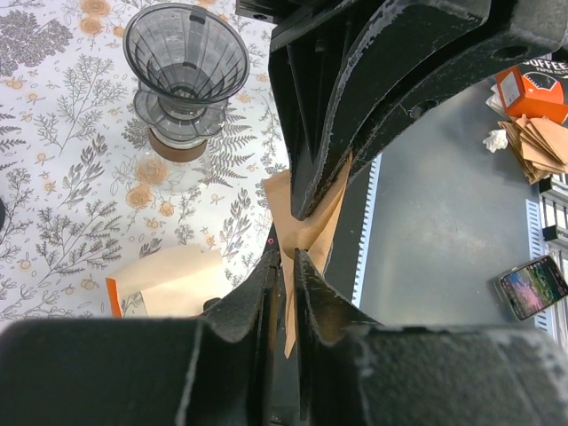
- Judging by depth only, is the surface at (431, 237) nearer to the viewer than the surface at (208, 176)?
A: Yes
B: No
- B: No
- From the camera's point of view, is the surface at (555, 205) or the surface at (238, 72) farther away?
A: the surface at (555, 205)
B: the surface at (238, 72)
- A: the surface at (555, 205)
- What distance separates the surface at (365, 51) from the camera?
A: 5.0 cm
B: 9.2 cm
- B: 9.2 cm
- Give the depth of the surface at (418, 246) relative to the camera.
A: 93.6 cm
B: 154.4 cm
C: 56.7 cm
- C: 56.7 cm
